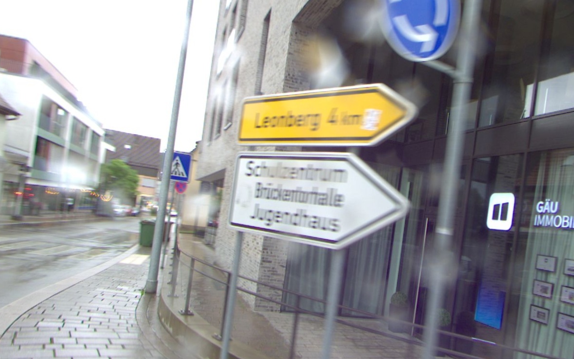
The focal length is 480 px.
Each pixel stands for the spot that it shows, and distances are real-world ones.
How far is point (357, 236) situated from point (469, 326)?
6.21m

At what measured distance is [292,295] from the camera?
10.5m

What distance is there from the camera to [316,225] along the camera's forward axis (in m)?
3.45

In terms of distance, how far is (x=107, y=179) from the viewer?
190 ft

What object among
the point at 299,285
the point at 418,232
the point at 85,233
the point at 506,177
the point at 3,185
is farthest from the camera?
the point at 3,185

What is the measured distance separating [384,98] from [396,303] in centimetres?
736

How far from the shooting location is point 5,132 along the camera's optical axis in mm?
27900

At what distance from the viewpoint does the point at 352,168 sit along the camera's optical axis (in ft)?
10.8

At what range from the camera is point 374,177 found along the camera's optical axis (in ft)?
10.4

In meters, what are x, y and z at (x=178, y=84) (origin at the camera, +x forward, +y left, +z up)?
(8.48, 1.87, 1.57)

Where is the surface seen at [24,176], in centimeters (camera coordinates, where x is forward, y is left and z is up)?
(2827, 1516, 11)

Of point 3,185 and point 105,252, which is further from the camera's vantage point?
point 3,185

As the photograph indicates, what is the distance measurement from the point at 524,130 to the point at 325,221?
5532mm

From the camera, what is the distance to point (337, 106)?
3.46 metres

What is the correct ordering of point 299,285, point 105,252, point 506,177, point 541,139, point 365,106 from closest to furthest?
point 365,106 → point 541,139 → point 299,285 → point 506,177 → point 105,252

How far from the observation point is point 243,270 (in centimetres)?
1186

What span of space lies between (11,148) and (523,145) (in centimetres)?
3012

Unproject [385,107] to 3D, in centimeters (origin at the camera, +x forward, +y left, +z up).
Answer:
(316, -65, 46)

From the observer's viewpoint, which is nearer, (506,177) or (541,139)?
(541,139)

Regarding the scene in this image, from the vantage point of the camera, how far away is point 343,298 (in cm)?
1064

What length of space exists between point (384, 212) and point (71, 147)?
45.0 m

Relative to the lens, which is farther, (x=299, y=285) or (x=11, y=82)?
(x=11, y=82)

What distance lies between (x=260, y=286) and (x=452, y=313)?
393 cm
